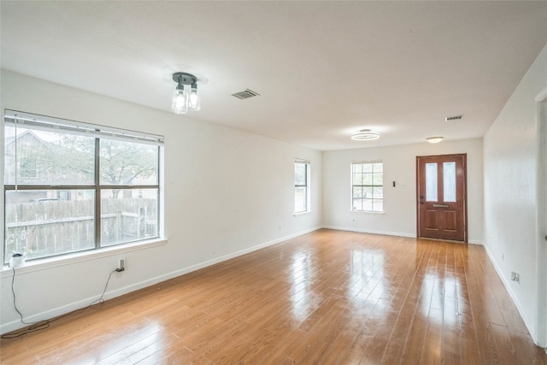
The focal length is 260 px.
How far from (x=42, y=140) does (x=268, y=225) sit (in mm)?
4085

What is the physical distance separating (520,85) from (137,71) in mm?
3804

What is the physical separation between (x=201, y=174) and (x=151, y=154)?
32.5 inches

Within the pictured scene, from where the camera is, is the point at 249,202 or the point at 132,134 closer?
the point at 132,134

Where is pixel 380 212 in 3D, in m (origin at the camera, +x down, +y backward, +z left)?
(0.82, -7.00, -2.93)

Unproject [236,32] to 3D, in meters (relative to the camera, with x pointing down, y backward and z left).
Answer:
(-1.04, -1.79, 0.26)

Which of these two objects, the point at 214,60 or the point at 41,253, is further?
the point at 41,253

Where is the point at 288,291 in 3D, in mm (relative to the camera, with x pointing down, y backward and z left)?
(1411, -3305, -193)

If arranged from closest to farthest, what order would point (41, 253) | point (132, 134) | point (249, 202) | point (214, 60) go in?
1. point (214, 60)
2. point (41, 253)
3. point (132, 134)
4. point (249, 202)

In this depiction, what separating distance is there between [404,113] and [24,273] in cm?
489

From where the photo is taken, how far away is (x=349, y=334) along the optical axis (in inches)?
92.9

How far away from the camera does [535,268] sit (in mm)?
2229

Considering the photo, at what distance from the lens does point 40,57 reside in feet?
7.14

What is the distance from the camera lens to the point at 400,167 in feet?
21.9

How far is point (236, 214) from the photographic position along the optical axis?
4906 mm

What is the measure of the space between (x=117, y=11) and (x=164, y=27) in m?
0.27

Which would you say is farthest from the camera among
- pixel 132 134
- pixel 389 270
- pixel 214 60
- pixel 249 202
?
pixel 249 202

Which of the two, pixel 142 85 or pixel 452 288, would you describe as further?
pixel 452 288

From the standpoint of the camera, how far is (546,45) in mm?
1935

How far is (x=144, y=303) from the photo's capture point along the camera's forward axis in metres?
3.01

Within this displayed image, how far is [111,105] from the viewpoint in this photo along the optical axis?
10.3ft

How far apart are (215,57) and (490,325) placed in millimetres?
3583

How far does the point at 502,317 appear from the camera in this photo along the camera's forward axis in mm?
2643
